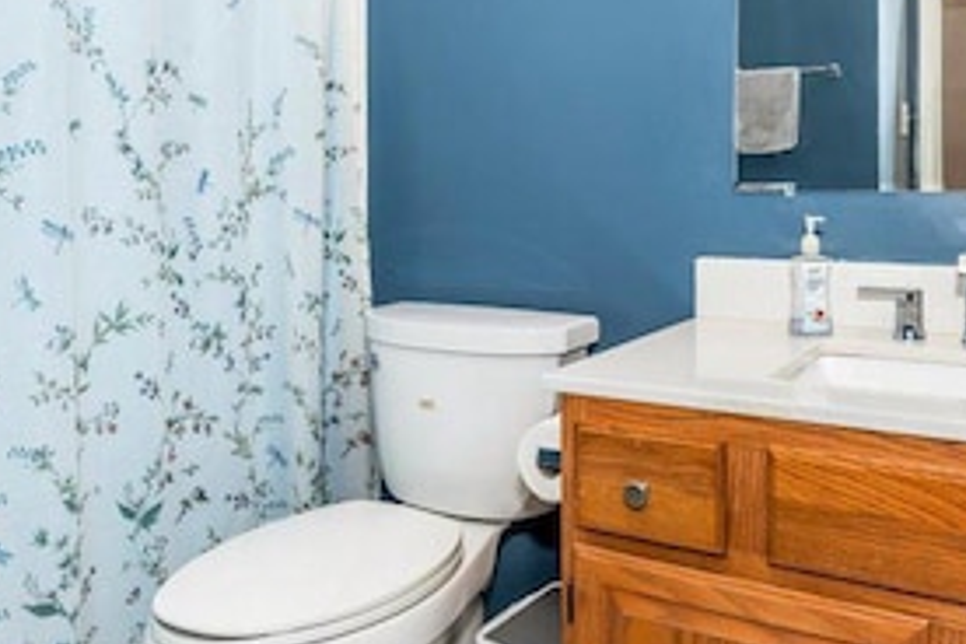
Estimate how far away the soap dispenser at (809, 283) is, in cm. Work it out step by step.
Endpoints: (812, 213), (811, 338)
Physical size ≈ 18.9 cm
Size in pixels = √((812 - 811)² + (338 - 213)²) = 125 px
Focal length ≈ 900 px
Distance = focal length × physical size / size in pixels = 900 × 18.9 / 125 = 136.1 cm
